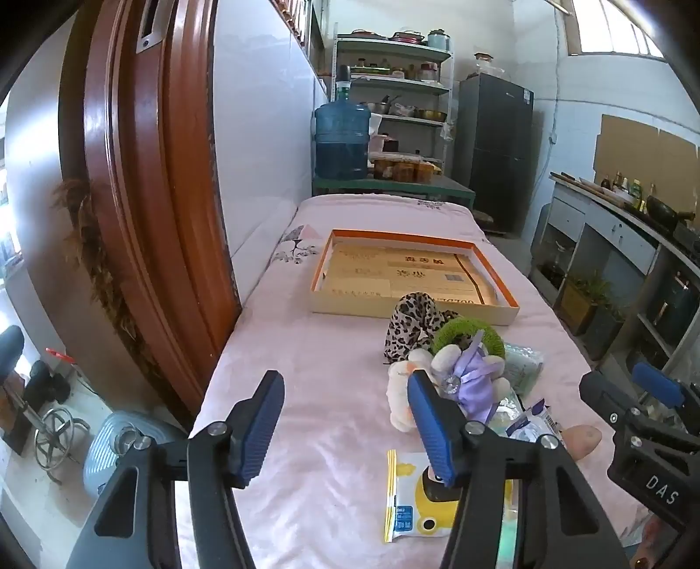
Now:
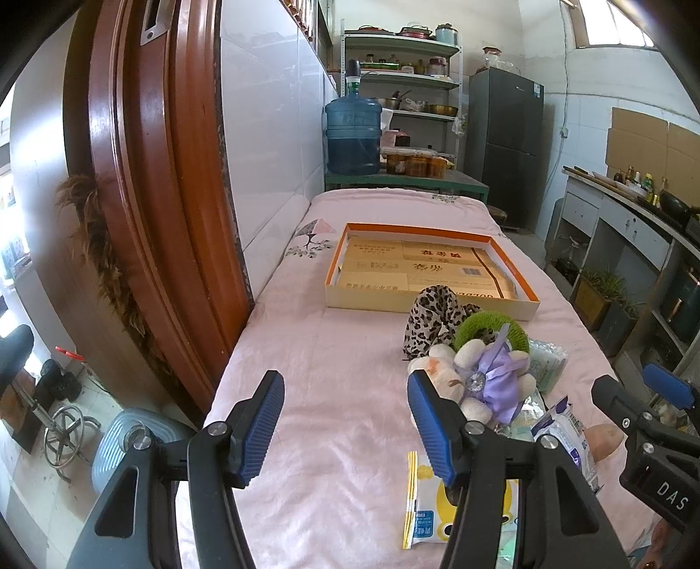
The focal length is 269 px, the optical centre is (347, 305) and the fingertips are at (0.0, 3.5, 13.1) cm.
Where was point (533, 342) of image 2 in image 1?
[510, 347]
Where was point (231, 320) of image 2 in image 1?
[220, 324]
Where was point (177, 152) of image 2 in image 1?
[169, 159]
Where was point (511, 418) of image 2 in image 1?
[486, 418]
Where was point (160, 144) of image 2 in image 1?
[154, 152]
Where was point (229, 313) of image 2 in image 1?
[217, 317]
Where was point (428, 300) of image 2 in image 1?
[408, 307]
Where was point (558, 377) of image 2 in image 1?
[536, 380]
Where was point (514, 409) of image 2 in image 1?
[489, 410]
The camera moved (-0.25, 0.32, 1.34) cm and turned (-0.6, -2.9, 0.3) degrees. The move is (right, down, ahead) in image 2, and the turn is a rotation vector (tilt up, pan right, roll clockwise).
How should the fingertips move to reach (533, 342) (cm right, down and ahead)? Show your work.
Same point in image 1: (510, 347)
Lens distortion: too large to triangulate
Depth by eye ~ 22.9 cm
Right of the camera ~ 19.3 cm
Down from the camera ~ 3.8 cm
Offset = (right, down, depth) - fingertips = (19.3, 3.8, 22.9) - (0.0, 3.5, 13.1) = (19.3, 0.3, 9.8) cm
Would closing now pinch that exact spot? no
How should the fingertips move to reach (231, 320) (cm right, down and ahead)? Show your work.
Same point in image 1: (220, 324)
Lens distortion: small
Corrected for the turn = (220, 324) rotated by (0.6, 2.9, -0.3) degrees = (236, 321)
Parallax in x = 236 - 231 = 5 px, too small to triangulate
Depth by eye ~ 32.3 cm
Right of the camera ~ -14.9 cm
Down from the camera ~ 1.8 cm
Offset = (right, down, depth) - fingertips = (-14.9, 1.8, 32.3) - (0.0, 3.5, 13.1) = (-14.9, -1.7, 19.2) cm
Would closing now pinch that exact spot? no
